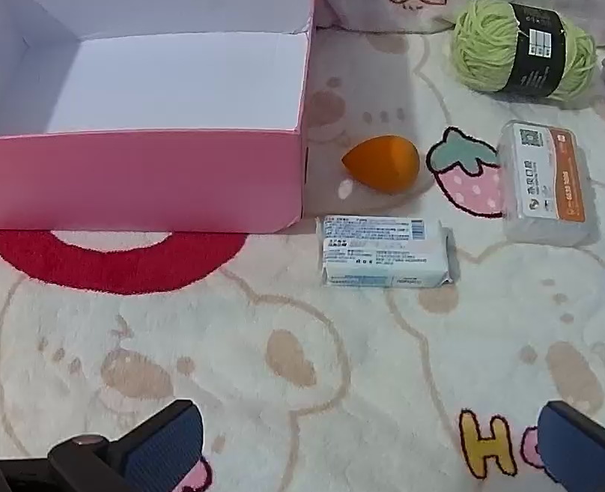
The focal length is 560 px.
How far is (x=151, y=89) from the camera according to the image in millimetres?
438

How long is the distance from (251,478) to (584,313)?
0.242m

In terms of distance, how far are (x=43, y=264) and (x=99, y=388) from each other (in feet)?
0.335

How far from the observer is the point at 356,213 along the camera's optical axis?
38.9 cm

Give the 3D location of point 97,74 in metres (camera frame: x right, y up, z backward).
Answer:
(-0.180, 0.149, -0.449)

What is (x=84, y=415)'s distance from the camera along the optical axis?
31.5cm

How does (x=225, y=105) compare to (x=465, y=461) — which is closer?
(x=465, y=461)

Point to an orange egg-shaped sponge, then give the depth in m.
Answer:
(382, 163), 0.376 m

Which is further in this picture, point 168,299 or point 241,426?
point 168,299

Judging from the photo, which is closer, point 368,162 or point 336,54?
point 368,162

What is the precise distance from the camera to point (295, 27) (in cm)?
46.3

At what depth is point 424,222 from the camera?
36.3 cm

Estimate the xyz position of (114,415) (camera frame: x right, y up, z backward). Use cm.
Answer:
(-11.5, -10.0, -31.5)

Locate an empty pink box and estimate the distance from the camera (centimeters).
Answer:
(111, 182), 32.2 centimeters

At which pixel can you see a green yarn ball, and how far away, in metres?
(523, 51), 0.386 metres

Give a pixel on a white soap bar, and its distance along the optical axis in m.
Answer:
[386,253], 0.352 m

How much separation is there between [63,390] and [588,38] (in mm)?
461

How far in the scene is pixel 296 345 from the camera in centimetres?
34.0

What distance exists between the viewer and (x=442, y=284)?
0.361 meters

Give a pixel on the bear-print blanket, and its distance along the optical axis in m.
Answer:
[284, 369], 0.333 m

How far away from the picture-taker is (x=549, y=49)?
1.260ft

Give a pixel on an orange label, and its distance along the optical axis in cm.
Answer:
[543, 182], 36.4 cm

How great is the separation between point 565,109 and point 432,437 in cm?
30.2
